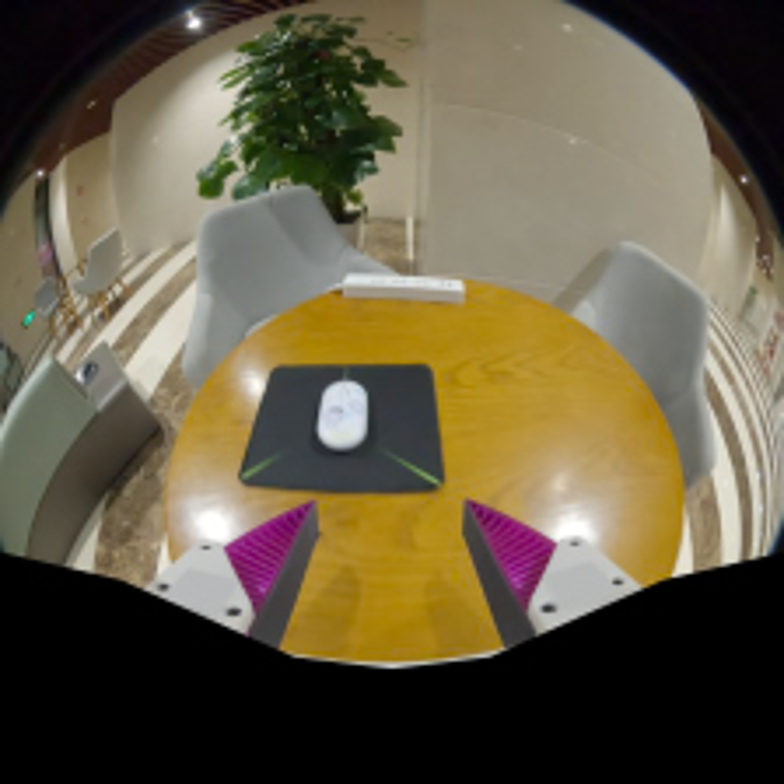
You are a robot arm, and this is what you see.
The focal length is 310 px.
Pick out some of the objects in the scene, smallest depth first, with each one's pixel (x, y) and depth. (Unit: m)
- white computer mouse: [341, 425], 0.355 m
- black mouse pad: [400, 453], 0.361 m
- white power strip: [355, 285], 0.569 m
- gray chair: [260, 257], 0.958 m

